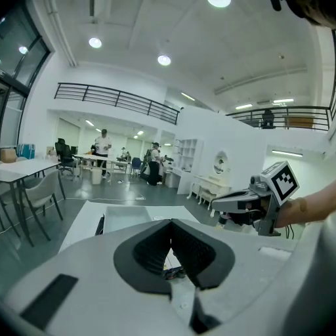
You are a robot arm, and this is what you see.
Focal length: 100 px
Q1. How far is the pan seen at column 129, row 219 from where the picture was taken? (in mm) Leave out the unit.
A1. 369

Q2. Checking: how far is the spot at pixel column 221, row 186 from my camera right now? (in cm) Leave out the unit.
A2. 191.0

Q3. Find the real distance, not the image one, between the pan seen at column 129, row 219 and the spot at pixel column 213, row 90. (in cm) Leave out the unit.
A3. 652.5

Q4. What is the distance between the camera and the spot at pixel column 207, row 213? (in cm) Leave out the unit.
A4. 212.1

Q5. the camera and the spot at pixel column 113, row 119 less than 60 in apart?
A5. Nope.

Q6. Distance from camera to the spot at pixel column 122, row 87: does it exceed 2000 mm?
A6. Yep.

